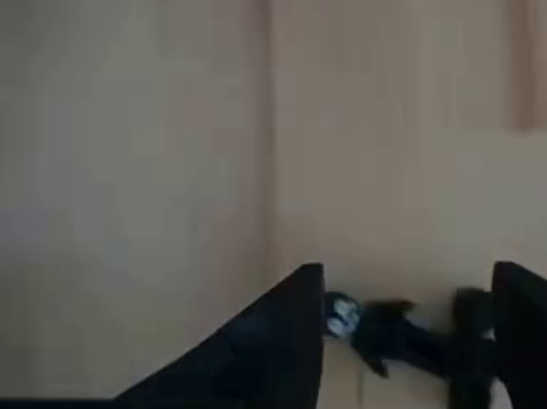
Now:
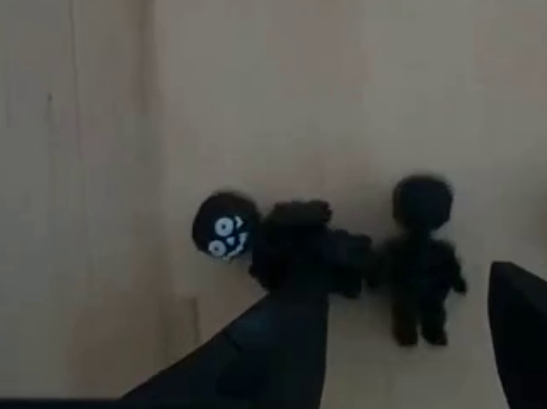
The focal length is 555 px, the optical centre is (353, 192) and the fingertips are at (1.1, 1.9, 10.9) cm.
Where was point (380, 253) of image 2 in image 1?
[442, 345]
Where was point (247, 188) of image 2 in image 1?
[346, 288]
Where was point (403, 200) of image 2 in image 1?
[463, 305]
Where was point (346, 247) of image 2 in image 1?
[421, 341]
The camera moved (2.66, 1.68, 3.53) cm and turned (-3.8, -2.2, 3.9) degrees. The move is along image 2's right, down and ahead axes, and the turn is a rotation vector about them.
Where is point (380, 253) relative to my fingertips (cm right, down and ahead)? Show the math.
Match in image 1: (442, 345)
Lens distortion: small
Without the rotation = (442, 345) rotated by (3.8, 2.2, -3.9) degrees = (471, 300)
Shift in x = 471 − 380 = 91 px
Pixels from centre = 471 − 353 = 118 px
Depth = (focal length × move right − pixels from centre × move ahead) ÷ shift = (555 × 2.66 − 118 × 3.53) ÷ 91 = (1476.3 − 416.54) ÷ 91 = 1059.76 ÷ 91 = 11.6 cm
Right of the camera = (x − centre x) × depth ÷ focal length = (380 − 353) × 11.6 ÷ 555 = 0.6 cm
Down from the camera = (y − centre y) × depth ÷ focal length = (253 − 192) × 11.6 ÷ 555 = 1.3 cm
Offset = (right, down, depth) − fingertips = (0.6, 1.3, 11.6) − (1.1, 1.9, 10.9) = (-0.5, -0.6, 0.7) cm
Between the fingers? maybe
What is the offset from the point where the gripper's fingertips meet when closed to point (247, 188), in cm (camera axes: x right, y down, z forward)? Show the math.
Match in image 1: (346, 288)
Lens distortion: small
Without the rotation = (346, 288) rotated by (3.8, 2.2, -3.9) degrees = (373, 250)
Shift in x = 373 − 247 = 126 px
Pixels from centre = 373 − 353 = 20 px
Depth = (focal length × move right − pixels from centre × move ahead) ÷ shift = (555 × 2.66 − 20 × 3.53) ÷ 126 = (1476.3 − 70.6) ÷ 126 = 1405.7 ÷ 126 = 11.2 cm
Right of the camera = (x − centre x) × depth ÷ focal length = (247 − 353) × 11.2 ÷ 555 = -2.1 cm
Down from the camera = (y − centre y) × depth ÷ focal length = (188 − 192) × 11.2 ÷ 555 = -0.1 cm
Offset = (right, down, depth) − fingertips = (-2.1, -0.1, 11.2) − (1.1, 1.9, 10.9) = (-3.2, -2.0, 0.3) cm
Between the fingers? maybe
